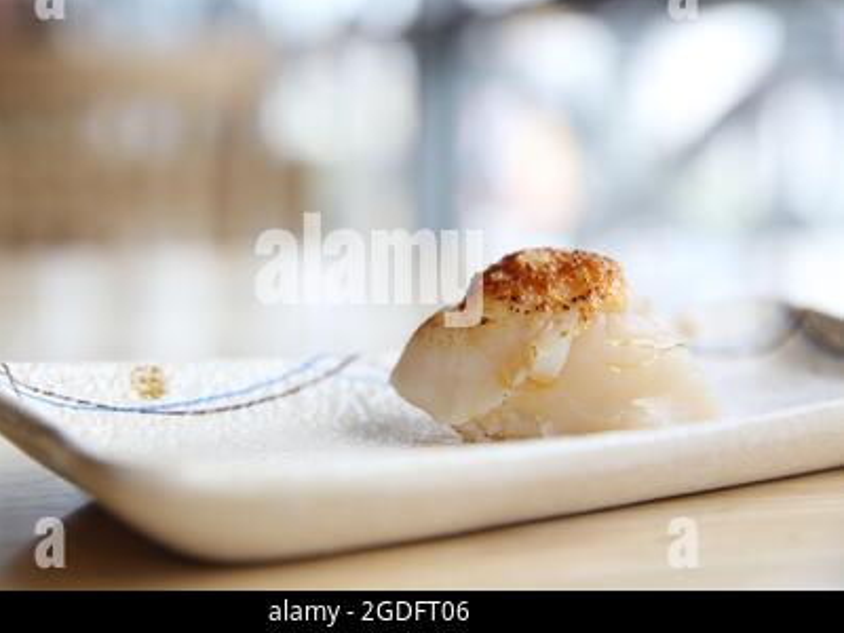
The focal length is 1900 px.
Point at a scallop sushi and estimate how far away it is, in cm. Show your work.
Location: (549, 355)
Edge pixels: (406, 351), (693, 359)
Size in the image = sqrt((693 - 406)**2 + (359 - 351)**2) = 287 px
Actual size ~ 5.5 cm
Depth = focal length * actual size / size in the image = 1900 * 5.5 / 287 = 36.4 cm
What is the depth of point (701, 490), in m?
0.332
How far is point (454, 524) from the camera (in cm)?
30.6
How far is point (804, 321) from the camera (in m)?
0.436
